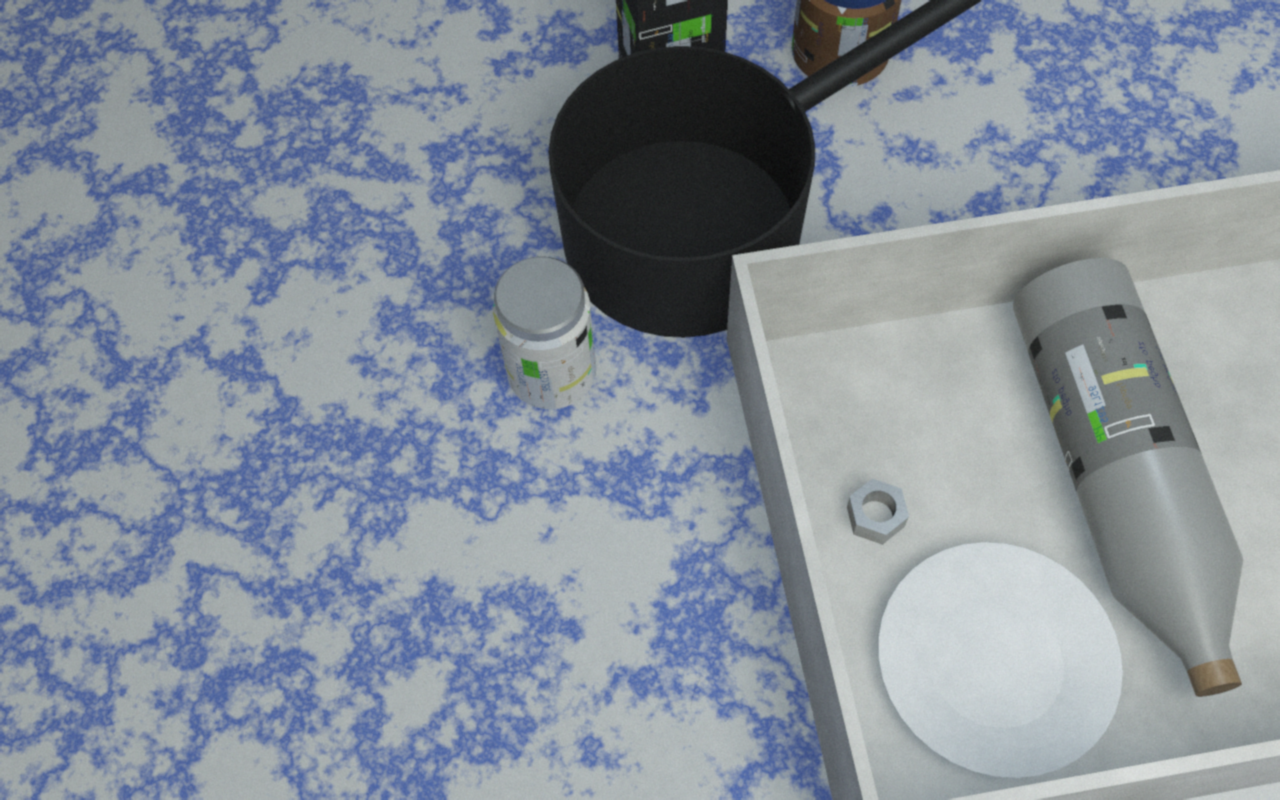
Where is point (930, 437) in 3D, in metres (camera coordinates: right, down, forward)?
(0.219, 0.028, 1.020)

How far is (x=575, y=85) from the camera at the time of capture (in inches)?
46.73

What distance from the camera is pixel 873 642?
0.949 m

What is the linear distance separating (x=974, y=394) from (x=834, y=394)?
0.107m

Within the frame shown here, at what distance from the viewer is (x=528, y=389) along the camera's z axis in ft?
3.323

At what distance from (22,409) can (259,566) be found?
0.241m

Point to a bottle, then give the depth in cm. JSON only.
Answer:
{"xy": [1135, 463], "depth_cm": 91.5}

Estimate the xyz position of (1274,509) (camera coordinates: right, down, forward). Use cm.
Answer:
(46.4, 8.0, 98.8)

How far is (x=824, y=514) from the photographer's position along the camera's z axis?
3.260ft

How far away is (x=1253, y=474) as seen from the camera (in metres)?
1.001

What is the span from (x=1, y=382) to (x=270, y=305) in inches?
8.48

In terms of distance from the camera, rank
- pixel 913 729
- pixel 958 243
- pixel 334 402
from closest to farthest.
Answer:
pixel 913 729, pixel 958 243, pixel 334 402

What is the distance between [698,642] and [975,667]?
192mm

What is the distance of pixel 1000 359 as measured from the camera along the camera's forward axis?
105.0cm

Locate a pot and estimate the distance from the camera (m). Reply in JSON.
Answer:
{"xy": [694, 171], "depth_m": 1.137}

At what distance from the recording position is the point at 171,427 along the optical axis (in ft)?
3.417

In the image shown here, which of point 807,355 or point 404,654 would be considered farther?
point 807,355

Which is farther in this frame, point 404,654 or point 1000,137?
point 1000,137

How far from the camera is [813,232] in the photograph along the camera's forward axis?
1.111 meters
